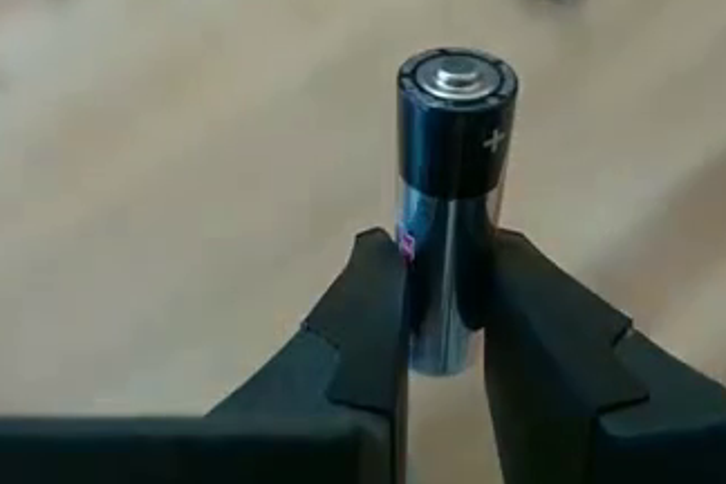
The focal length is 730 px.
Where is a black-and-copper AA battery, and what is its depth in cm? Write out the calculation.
Position in the image: (458, 86)
Edge pixels: (397, 211), (498, 213)
Span in the image = √((498 - 397)² + (213 - 211)²) = 101 px
Real span ≈ 1.3 cm
Distance from the camera = focal length · real span / span in the image = 730 · 1.3 / 101 = 9.4 cm
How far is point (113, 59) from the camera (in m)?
0.305
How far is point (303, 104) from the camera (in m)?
0.305
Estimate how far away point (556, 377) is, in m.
0.071
